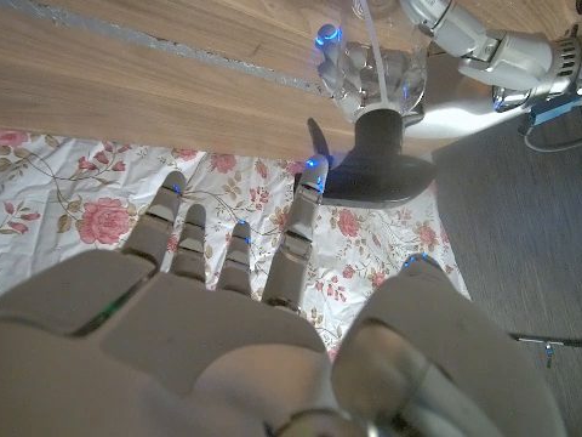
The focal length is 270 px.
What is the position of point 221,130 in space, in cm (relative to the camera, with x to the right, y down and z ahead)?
(-13.6, -15.6, 51.7)

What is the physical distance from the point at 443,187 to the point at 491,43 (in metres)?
1.956

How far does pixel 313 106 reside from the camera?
0.499 meters

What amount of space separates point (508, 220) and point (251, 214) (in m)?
1.712

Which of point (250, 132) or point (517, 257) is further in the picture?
point (517, 257)

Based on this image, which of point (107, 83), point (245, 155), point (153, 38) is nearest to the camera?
point (153, 38)

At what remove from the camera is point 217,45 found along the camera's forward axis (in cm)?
32.6

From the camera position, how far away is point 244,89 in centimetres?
41.4

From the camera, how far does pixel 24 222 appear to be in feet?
1.289

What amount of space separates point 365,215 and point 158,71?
654mm

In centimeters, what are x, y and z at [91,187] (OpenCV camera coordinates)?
(-35.3, -5.0, 45.3)

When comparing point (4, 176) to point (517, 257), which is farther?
point (517, 257)

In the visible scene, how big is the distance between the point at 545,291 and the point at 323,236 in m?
1.583

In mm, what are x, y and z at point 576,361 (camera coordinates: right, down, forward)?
(1438, 671, 1482)

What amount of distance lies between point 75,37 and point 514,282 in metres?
2.111

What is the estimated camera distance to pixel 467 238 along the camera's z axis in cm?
182.7

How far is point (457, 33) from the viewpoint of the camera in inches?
7.21

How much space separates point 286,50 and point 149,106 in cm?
22.2

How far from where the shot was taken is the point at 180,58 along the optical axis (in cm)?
33.4

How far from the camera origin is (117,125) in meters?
0.437

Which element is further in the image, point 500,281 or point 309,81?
point 500,281

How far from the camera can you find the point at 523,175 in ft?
5.389

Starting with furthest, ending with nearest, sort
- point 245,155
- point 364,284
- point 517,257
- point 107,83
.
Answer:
point 517,257 > point 364,284 > point 245,155 > point 107,83
